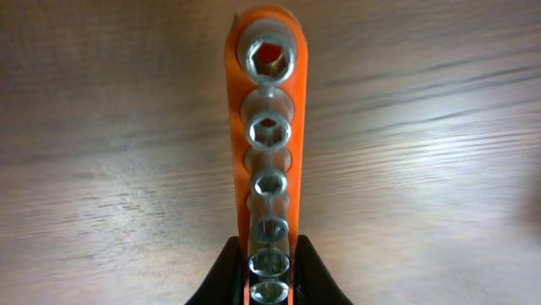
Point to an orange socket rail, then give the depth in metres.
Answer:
[267, 127], 0.058 metres

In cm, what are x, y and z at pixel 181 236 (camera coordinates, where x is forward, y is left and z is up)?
(12.1, 4.0, -3.7)

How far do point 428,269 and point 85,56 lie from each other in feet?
0.61

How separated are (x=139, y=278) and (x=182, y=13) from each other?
4.77 inches

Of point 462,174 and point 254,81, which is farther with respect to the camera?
point 462,174

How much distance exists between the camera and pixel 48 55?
0.256 ft

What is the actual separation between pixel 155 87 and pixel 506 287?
0.23 metres

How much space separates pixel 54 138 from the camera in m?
0.09

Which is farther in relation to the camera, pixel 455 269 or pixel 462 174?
pixel 455 269

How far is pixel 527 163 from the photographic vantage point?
4.63 inches

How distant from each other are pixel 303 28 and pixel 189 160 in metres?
0.06

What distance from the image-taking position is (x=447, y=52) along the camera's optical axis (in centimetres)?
8.9

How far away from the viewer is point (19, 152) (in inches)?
3.65

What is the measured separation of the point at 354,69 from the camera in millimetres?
89

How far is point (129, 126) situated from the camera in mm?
92

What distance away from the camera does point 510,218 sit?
136 millimetres

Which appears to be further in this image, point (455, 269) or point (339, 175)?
point (455, 269)

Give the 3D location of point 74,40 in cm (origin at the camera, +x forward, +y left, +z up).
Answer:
(7.7, 5.6, 3.2)
